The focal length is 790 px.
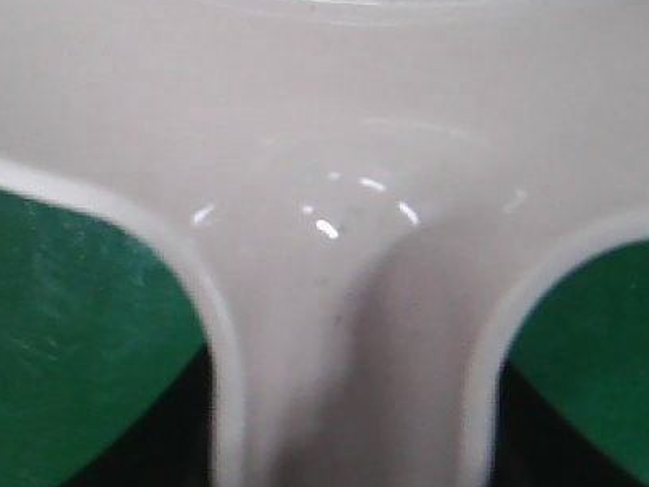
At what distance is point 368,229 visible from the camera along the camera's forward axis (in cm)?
11.0

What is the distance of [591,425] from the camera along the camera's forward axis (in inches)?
7.42

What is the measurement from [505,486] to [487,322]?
0.084 feet

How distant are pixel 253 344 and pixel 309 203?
22 millimetres

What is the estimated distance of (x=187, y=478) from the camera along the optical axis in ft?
0.263

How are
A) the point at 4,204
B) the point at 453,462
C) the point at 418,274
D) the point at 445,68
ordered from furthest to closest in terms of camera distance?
the point at 4,204 > the point at 445,68 > the point at 418,274 > the point at 453,462

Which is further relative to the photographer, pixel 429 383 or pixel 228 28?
pixel 228 28

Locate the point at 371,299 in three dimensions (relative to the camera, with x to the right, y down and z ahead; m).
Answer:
(0.006, 0.007, 0.105)

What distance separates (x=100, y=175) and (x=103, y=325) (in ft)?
0.253

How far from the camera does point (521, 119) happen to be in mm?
115

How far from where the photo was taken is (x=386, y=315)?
10.9 cm

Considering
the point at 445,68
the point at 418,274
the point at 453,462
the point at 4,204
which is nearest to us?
the point at 453,462

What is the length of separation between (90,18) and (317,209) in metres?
0.047

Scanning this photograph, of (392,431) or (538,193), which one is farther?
(538,193)

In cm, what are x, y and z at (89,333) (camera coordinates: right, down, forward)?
(-5.2, 1.9, 17.9)

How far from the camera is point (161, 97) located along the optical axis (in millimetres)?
116

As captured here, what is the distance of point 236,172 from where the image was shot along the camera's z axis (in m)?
0.112

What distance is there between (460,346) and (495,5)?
6.7cm

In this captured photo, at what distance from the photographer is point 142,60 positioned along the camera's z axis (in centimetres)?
11.9

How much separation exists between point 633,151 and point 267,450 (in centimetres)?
6.3

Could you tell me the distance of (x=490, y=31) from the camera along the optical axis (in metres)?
0.132

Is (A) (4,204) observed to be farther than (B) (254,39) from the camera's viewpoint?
Yes

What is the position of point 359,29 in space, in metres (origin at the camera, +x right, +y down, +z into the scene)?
(0.006, -0.037, 0.133)
